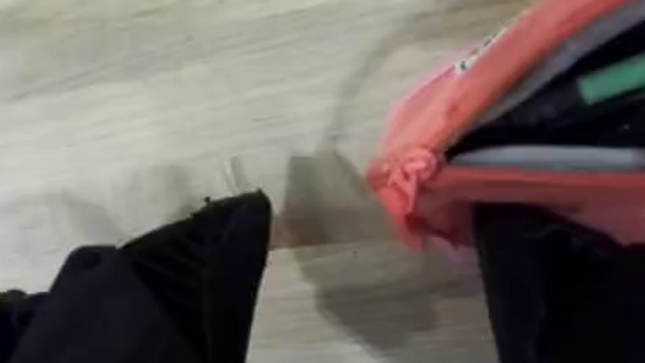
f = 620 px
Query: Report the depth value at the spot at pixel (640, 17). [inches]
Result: 6.4
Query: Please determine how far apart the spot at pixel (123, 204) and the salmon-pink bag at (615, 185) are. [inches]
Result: 9.0
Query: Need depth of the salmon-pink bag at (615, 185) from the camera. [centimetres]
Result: 18.9
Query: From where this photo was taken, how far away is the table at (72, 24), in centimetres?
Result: 31.2
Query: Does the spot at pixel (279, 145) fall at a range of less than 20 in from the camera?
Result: yes
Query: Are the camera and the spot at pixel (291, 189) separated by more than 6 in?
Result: yes
